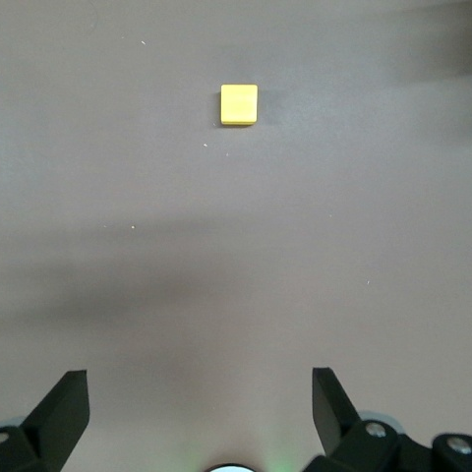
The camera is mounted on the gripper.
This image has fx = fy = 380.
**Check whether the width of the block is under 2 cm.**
No.

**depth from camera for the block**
52.5 cm.

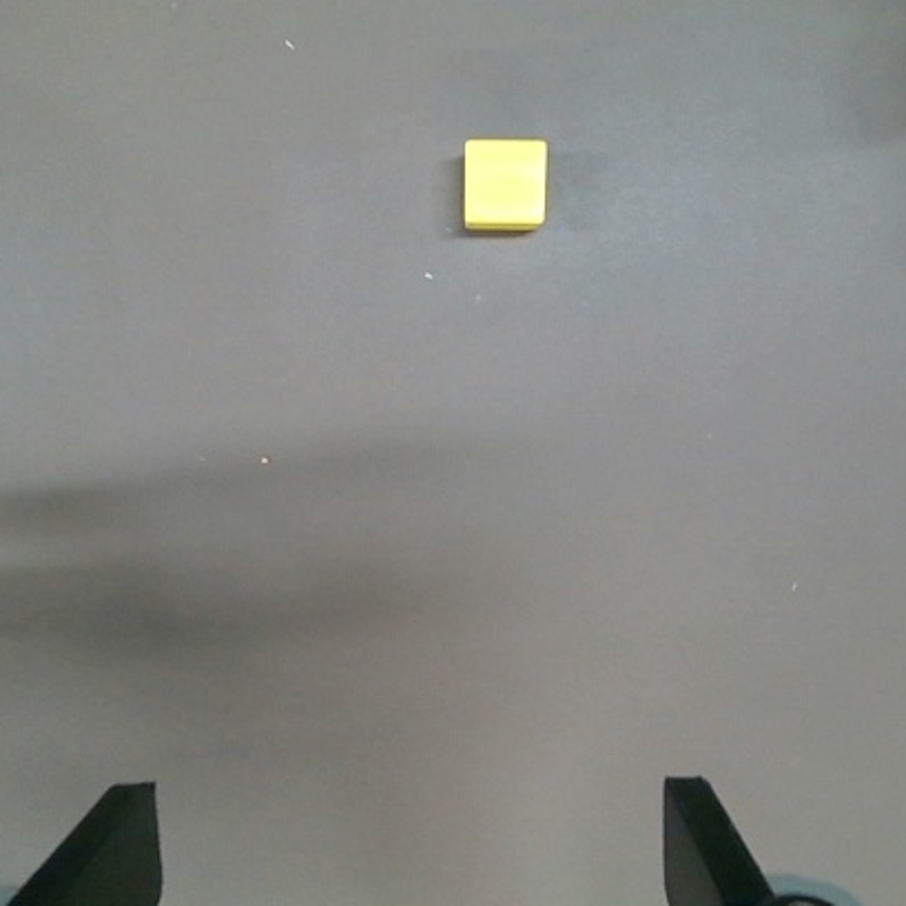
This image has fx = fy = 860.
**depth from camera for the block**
52.5 cm.

